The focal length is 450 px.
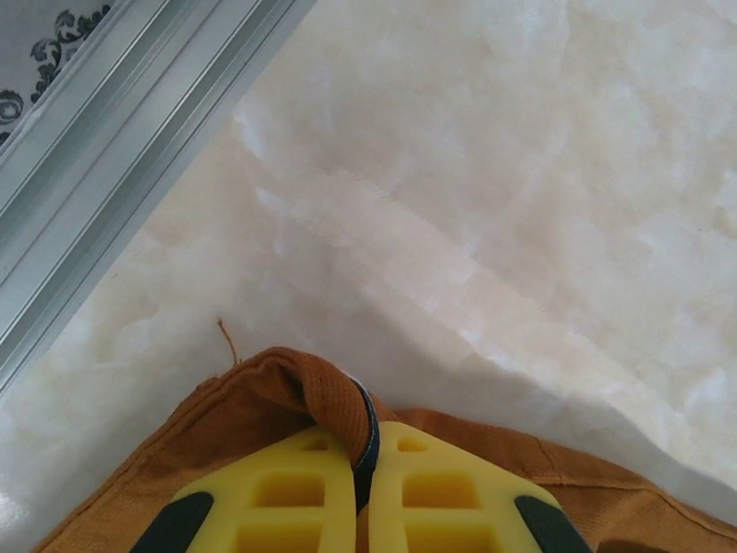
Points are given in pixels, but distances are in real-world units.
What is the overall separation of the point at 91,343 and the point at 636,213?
16.8cm

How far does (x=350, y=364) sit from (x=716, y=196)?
0.13 m

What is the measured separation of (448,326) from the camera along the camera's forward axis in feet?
0.45

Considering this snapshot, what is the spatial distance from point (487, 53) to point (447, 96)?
1.9 centimetres

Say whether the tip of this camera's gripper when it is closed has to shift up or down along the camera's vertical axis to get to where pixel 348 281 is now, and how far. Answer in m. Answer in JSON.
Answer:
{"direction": "up", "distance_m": 0.034}

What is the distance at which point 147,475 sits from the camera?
0.389 ft

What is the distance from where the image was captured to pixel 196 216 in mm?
126

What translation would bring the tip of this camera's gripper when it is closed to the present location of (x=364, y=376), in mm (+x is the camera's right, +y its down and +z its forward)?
(0, -6, 39)

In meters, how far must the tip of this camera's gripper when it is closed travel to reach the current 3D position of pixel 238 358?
0.05

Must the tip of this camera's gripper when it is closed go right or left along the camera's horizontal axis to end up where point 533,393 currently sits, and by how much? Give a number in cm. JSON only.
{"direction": "right", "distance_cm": 5.2}

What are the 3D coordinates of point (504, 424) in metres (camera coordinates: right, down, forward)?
(0.044, 0.044, 0.138)

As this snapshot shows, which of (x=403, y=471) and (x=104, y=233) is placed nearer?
(x=403, y=471)

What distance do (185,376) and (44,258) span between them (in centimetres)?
5.2

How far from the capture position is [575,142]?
0.14 metres

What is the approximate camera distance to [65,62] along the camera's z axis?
16.3cm

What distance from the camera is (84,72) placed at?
16.3 cm

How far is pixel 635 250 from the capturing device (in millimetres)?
144

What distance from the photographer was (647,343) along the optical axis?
144mm

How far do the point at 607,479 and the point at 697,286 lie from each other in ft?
0.23

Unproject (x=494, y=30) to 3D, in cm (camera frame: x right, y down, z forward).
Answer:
(4.1, -7.7, 13.8)

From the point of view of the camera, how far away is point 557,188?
0.14m

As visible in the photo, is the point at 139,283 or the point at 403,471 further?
the point at 139,283

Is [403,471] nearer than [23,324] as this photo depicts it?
Yes

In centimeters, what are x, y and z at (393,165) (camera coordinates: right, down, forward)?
(1.0, -3.4, 13.4)
